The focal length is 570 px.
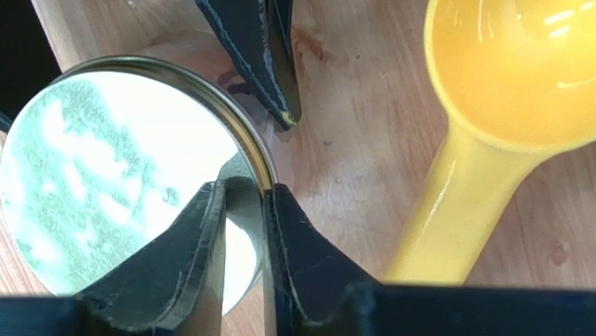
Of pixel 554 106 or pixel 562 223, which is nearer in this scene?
pixel 554 106

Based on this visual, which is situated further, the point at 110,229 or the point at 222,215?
the point at 110,229

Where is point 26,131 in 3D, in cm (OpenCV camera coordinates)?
(-7.7, -1.0, 15.4)

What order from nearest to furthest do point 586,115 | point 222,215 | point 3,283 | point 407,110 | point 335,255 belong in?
point 335,255, point 222,215, point 586,115, point 407,110, point 3,283

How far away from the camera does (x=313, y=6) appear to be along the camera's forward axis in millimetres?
195

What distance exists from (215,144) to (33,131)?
0.054 m

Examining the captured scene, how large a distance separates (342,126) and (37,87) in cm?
10.7

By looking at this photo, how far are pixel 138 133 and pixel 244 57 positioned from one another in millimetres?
35

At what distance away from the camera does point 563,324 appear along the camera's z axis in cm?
3.5

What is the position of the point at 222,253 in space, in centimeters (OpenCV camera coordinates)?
(-1.9, 2.1, 14.0)

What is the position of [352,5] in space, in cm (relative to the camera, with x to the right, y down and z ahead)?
(1.8, -5.5, 19.2)

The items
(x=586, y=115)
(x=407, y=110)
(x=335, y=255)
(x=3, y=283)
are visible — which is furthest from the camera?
(x=3, y=283)

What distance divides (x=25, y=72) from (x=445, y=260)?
14.6 centimetres

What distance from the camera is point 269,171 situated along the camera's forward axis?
16.0cm

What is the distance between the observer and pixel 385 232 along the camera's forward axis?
0.708ft

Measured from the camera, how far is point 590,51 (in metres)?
0.158

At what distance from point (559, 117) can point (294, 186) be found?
3.78 inches

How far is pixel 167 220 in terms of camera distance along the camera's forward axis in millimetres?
154

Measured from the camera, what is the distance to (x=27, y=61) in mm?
182

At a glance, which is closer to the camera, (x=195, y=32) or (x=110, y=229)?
(x=110, y=229)

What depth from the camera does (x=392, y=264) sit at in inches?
7.40

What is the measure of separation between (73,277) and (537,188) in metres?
0.152

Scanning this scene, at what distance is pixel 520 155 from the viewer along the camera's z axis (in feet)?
0.507
